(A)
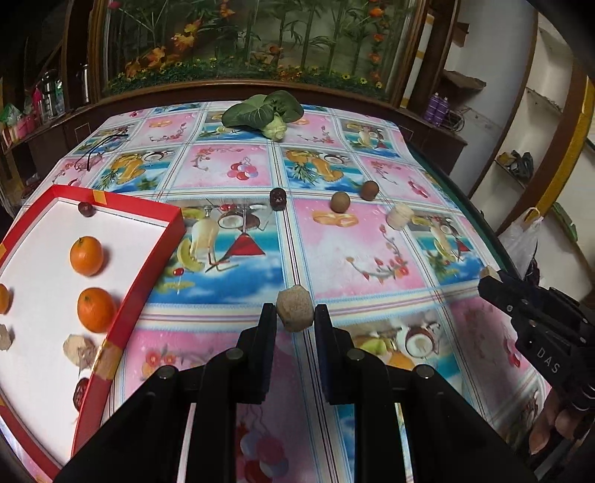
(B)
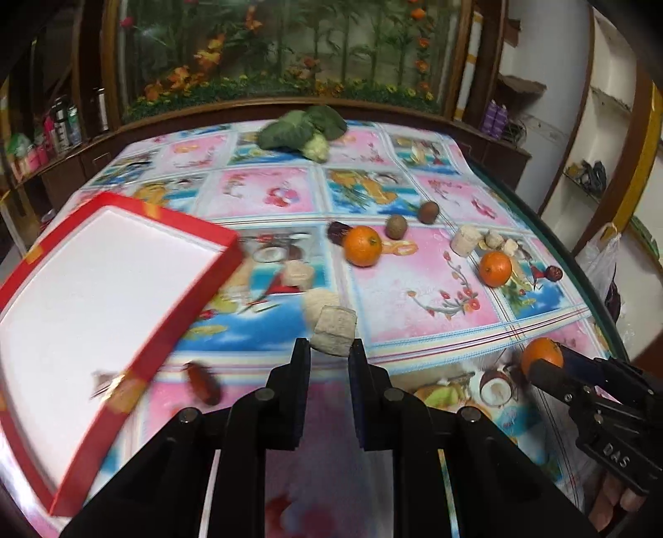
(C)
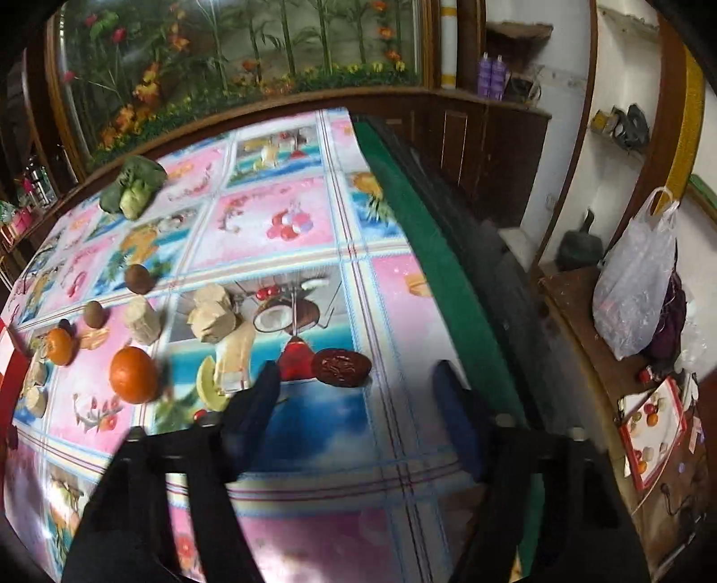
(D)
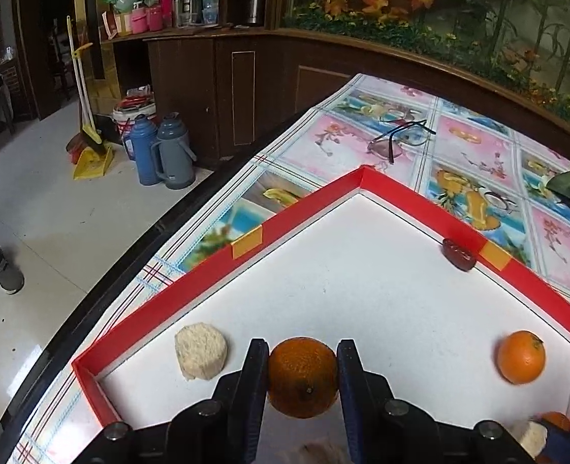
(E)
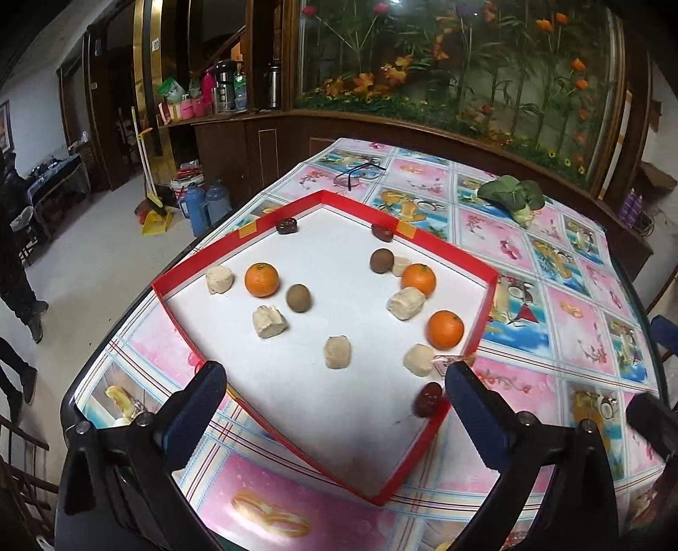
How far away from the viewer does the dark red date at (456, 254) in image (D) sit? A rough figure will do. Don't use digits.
twenty-one centimetres

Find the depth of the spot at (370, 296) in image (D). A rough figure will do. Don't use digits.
nineteen centimetres

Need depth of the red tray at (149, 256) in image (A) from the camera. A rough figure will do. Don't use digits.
fourteen centimetres

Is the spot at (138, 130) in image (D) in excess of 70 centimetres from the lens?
yes

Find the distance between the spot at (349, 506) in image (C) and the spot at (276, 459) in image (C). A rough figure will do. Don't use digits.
four centimetres

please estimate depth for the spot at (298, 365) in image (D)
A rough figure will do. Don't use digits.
eleven centimetres

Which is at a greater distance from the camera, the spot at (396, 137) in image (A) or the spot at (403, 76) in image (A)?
the spot at (403, 76) in image (A)

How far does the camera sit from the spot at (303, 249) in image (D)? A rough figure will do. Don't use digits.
twenty-two centimetres

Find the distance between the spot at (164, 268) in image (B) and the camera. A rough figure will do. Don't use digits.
eighteen centimetres

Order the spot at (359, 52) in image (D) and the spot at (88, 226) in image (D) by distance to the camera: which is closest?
the spot at (359, 52) in image (D)

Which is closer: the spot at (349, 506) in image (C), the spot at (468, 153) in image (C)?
the spot at (349, 506) in image (C)

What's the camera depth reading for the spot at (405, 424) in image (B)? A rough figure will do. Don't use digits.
six centimetres

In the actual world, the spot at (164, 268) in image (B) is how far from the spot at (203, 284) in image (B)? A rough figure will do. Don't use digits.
six centimetres

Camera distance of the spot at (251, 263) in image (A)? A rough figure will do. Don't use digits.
nineteen centimetres

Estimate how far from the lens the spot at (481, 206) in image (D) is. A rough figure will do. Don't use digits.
twenty-nine centimetres

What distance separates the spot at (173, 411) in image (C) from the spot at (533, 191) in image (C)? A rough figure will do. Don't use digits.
one hundred sixty-one centimetres

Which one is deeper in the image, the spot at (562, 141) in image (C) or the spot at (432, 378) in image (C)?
the spot at (562, 141) in image (C)

